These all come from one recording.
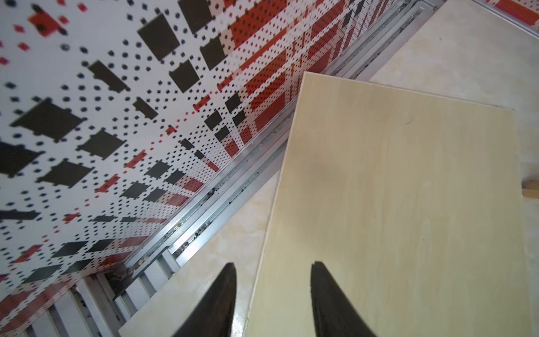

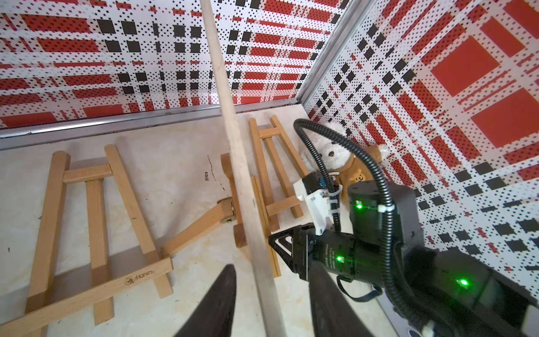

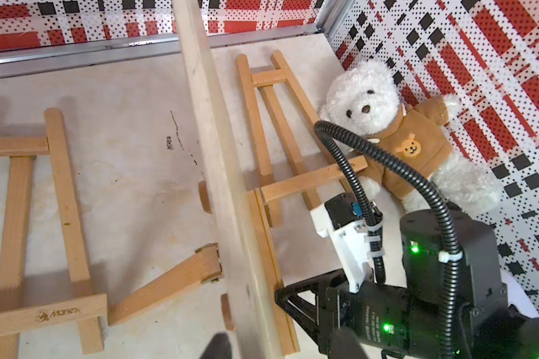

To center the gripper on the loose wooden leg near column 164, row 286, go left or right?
That's left.
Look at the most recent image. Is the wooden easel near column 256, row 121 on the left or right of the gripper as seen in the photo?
Left.
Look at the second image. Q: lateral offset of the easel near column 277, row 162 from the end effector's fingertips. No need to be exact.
Estimate: 15 millimeters right.
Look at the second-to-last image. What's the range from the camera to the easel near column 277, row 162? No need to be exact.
The camera is 498 millimeters from the easel near column 277, row 162.
